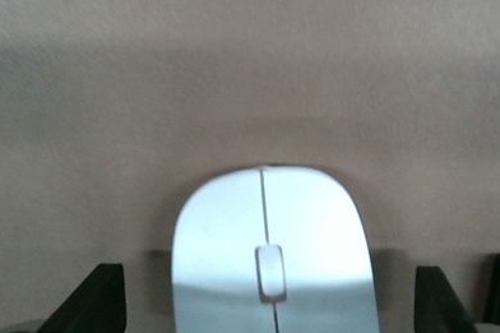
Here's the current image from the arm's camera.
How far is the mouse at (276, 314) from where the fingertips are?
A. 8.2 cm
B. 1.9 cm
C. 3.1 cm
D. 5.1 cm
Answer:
C.
